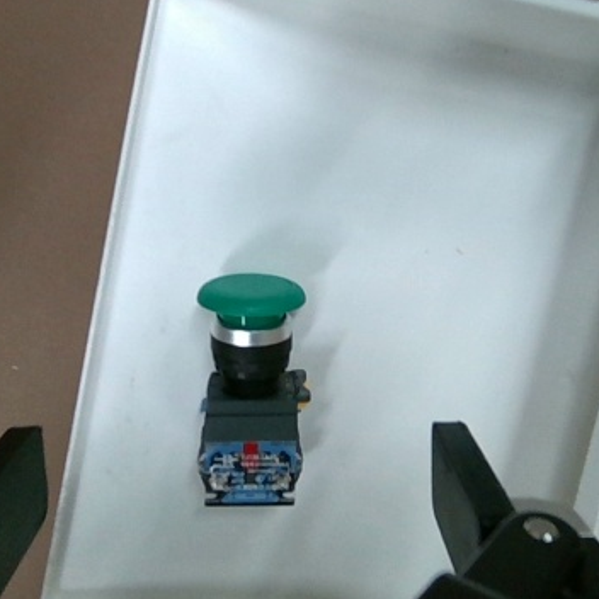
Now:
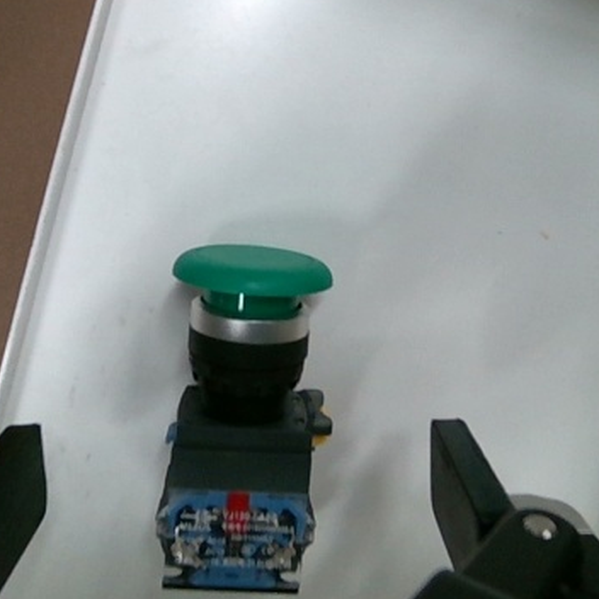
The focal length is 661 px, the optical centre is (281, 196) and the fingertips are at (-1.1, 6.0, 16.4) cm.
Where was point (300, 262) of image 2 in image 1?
[283, 288]
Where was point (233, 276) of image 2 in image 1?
[237, 304]
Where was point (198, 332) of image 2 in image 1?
[216, 339]
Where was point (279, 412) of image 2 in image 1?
[275, 388]
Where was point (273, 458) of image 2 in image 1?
[272, 419]
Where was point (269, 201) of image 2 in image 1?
[261, 240]
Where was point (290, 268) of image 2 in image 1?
[276, 293]
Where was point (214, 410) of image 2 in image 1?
[230, 389]
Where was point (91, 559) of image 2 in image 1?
[154, 492]
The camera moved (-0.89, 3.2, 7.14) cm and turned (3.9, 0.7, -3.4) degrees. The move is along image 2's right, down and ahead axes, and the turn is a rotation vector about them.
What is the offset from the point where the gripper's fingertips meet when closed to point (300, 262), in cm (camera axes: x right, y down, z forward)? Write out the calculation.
In image 1: (283, 288)
Lens distortion: small
Without the rotation = (283, 288) rotated by (-3.9, -0.7, 3.4) degrees = (268, 334)
Disparity in y = 334 - 262 = 72 px
Pixels from centre = 334 - 196 = 138 px
Depth = (focal length · move down - pixels from centre · move ahead) / disparity = (661 · 3.2 - 138 · 7.14) / 72 = (2115.2 - 985.32) / 72 = 1129.88 / 72 = 15.7 cm
Right of the camera = (x - centre x) · depth / focal length = (300 - 281) · 15.7 / 661 = 0.5 cm
Down from the camera = (y - centre y) · depth / focal length = (262 - 196) · 15.7 / 661 = 1.6 cm
From the fingertips = (right, down, depth) - fingertips = (0.5, 1.6, 15.7) - (-1.1, 6.0, 16.4) = (1.6, -4.4, -0.7) cm
Is that point where the fingertips would close? no
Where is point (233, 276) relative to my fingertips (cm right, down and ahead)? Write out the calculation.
In image 1: (237, 304)
Lens distortion: small
Without the rotation = (237, 304) rotated by (-3.9, -0.7, 3.4) degrees = (220, 348)
Disparity in y = 348 - 276 = 72 px
Pixels from centre = 348 - 196 = 152 px
Depth = (focal length · move down - pixels from centre · move ahead) / disparity = (661 · 3.2 - 152 · 7.14) / 72 = (2115.2 - 1085.28) / 72 = 1029.92 / 72 = 14.3 cm
Right of the camera = (x - centre x) · depth / focal length = (233 - 281) · 14.3 / 661 = -1.0 cm
Down from the camera = (y - centre y) · depth / focal length = (276 - 196) · 14.3 / 661 = 1.7 cm
From the fingertips = (right, down, depth) - fingertips = (-1.0, 1.7, 14.3) - (-1.1, 6.0, 16.4) = (0.1, -4.3, -2.1) cm
Is that point where the fingertips would close? no
